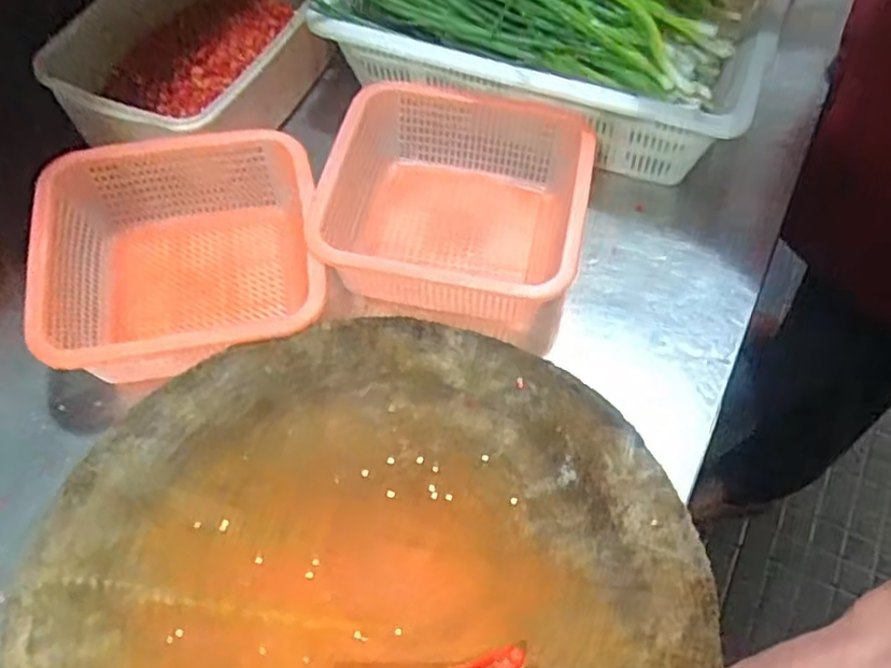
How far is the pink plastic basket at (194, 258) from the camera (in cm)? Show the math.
Opposite edges: (25, 269), (325, 269)
Actual size ≈ 23.9 cm
Size in the image = 325 - 25 = 300 px
Focal length ≈ 720 px
Depth = focal length · actual size / size in the image = 720 · 23.9 / 300 = 57.4 cm
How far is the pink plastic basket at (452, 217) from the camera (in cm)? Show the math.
Opposite edges: (324, 164), (583, 239)
Actual size ≈ 22.8 cm
Size in the image = √((583 - 324)² + (239 - 164)²) = 270 px
Depth = focal length · actual size / size in the image = 720 · 22.8 / 270 = 60.8 cm
